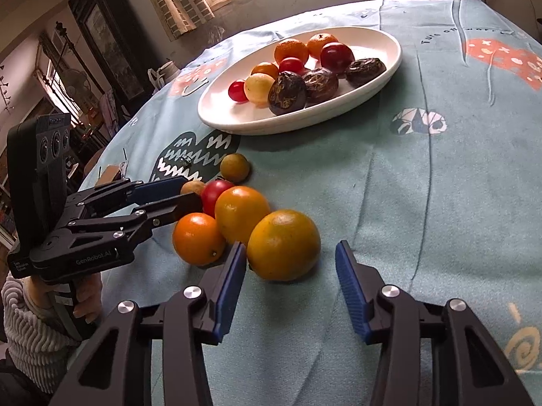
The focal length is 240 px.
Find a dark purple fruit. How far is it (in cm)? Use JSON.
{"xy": [288, 92], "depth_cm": 20.6}
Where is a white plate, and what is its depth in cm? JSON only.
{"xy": [217, 109], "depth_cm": 27.9}
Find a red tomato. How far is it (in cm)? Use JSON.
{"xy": [213, 189], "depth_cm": 17.5}
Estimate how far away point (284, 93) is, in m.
0.21
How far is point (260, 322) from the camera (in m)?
0.12
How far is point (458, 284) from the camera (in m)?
0.09
